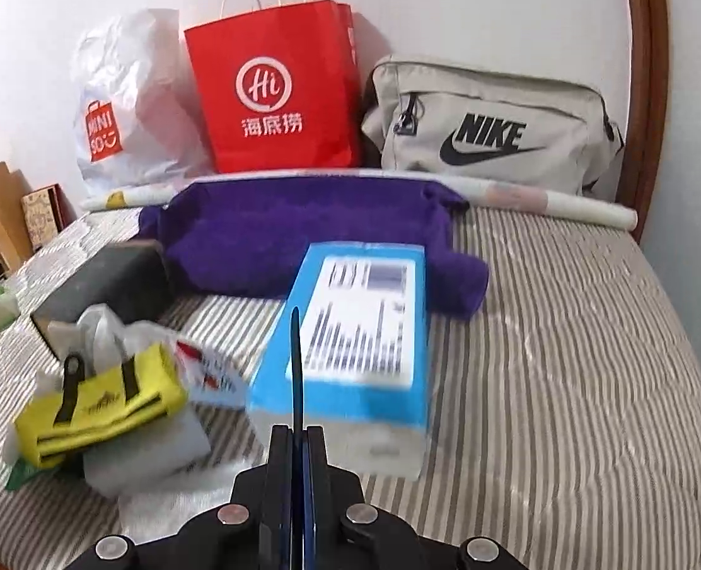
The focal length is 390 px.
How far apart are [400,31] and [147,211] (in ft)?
1.54

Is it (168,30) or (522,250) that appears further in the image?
(168,30)

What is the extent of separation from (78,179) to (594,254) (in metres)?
1.05

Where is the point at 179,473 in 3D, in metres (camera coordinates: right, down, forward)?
(-0.104, 0.115, 0.203)

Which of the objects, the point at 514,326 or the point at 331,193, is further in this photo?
the point at 331,193

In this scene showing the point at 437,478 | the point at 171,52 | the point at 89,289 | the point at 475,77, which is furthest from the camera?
the point at 171,52

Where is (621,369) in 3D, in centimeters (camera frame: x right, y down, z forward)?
(22.3, 5.8, 25.3)

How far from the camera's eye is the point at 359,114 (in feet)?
1.82

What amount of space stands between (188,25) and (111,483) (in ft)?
2.30

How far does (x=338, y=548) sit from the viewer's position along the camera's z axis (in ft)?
0.21

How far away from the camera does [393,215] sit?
1.490 feet

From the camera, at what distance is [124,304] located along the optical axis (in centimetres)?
28.0

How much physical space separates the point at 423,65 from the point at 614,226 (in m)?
0.33

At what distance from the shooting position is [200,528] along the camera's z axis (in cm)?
6.2

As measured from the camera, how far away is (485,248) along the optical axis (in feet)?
1.31

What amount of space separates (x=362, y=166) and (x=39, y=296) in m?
0.51

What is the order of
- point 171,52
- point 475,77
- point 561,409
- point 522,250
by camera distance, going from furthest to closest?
point 171,52 → point 475,77 → point 522,250 → point 561,409

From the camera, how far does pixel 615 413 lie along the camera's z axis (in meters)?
0.23

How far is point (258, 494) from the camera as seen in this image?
0.258ft

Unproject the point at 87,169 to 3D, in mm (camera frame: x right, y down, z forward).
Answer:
(-456, -224, 558)

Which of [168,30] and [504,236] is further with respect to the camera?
[168,30]

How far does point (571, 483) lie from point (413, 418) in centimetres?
12.2

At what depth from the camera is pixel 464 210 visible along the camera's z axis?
45.6 cm
